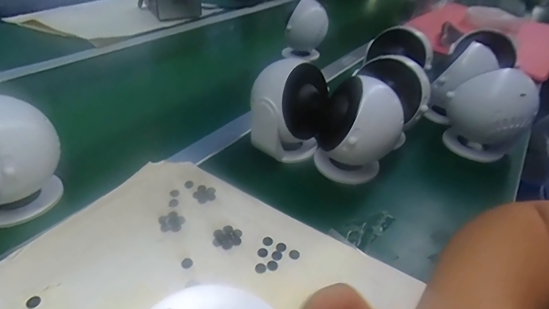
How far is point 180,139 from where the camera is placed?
1.943 meters

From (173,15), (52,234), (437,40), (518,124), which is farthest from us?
(173,15)

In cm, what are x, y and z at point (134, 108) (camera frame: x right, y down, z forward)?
(-68.5, -22.2, 170.8)

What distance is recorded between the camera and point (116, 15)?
3.585 feet

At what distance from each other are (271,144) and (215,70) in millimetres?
1553

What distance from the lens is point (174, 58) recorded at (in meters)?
1.751

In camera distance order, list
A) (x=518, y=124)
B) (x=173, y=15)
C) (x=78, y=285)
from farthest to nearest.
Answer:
(x=173, y=15) → (x=518, y=124) → (x=78, y=285)

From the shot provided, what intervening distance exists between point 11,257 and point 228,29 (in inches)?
62.92

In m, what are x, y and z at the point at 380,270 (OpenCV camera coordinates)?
(0.102, 0.112, 0.338)

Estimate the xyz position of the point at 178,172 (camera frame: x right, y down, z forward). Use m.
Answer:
(-0.117, 0.022, 0.427)

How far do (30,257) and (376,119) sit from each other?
1.209 feet

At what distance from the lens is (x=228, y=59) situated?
6.176ft

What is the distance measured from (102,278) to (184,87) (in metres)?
1.668

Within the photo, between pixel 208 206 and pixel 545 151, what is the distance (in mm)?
629

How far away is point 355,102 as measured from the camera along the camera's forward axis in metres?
0.398

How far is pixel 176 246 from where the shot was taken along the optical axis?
348 mm

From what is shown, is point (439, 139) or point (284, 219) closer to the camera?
point (284, 219)

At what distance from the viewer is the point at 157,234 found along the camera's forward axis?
0.359 metres

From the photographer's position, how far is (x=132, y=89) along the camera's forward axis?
1.666m

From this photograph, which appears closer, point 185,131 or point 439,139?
point 439,139

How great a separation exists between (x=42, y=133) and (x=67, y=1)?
1.090 m

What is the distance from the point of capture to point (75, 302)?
294 mm

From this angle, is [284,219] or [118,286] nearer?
[118,286]
